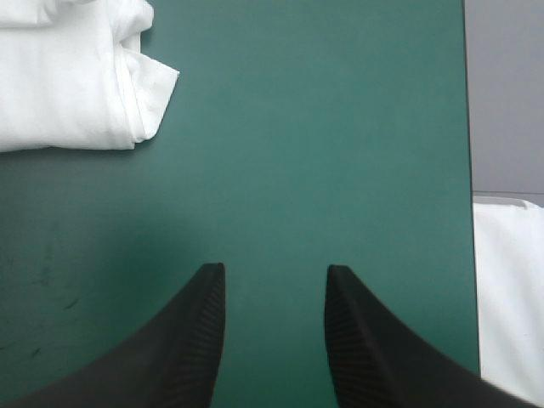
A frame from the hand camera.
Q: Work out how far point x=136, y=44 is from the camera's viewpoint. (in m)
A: Point x=136, y=44 is at a depth of 0.290 meters.
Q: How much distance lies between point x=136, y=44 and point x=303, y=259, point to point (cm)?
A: Going straight from point x=136, y=44 to point x=303, y=259 covers 19.4 centimeters.
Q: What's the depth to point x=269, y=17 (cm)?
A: The camera sees point x=269, y=17 at a depth of 33.1 centimeters.
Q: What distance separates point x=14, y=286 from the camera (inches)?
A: Along the camera's viewing axis, point x=14, y=286 is 10.1 inches out.
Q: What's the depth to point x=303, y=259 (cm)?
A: Relative to the camera, point x=303, y=259 sits at a depth of 31.7 centimeters.
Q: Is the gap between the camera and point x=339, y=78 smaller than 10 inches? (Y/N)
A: N
